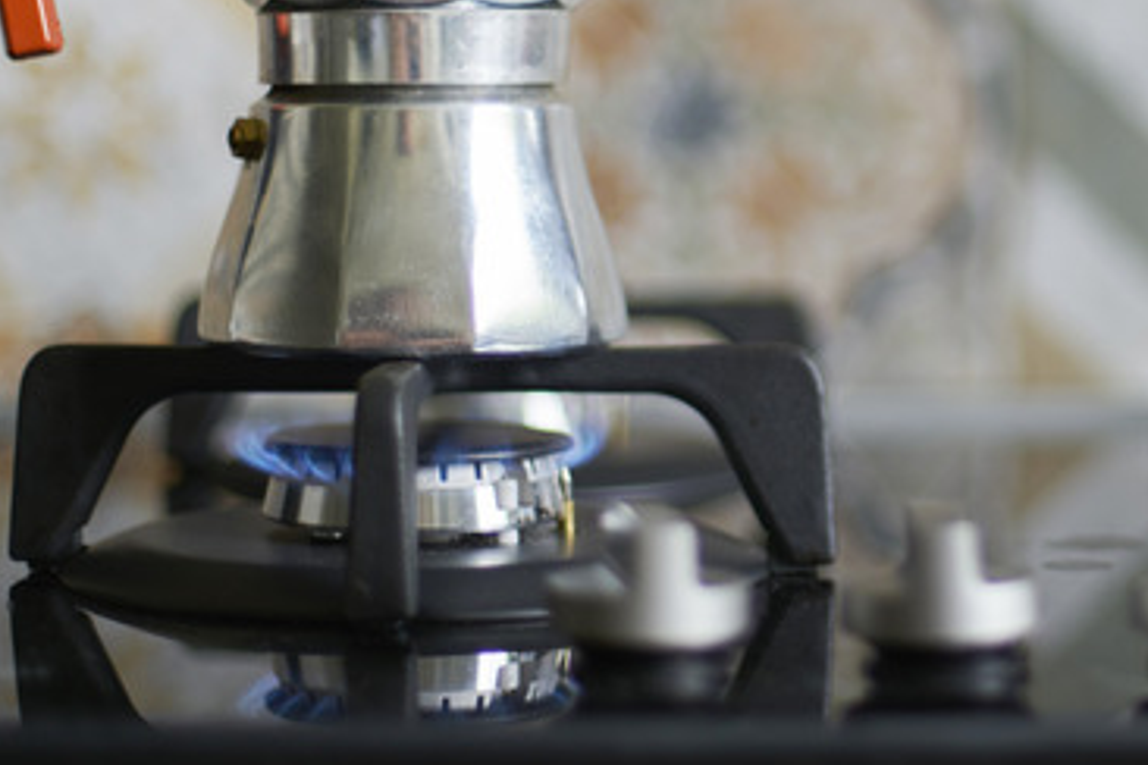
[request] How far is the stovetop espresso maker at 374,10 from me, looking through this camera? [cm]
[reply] 82.6cm.
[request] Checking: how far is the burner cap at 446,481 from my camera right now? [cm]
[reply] Maybe 80.1cm.
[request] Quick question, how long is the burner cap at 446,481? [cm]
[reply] That's around 6.7cm.
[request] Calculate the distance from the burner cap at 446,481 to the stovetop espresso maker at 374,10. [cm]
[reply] Around 10.7cm, point to point.
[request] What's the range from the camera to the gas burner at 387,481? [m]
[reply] The gas burner at 387,481 sits about 0.760m away.
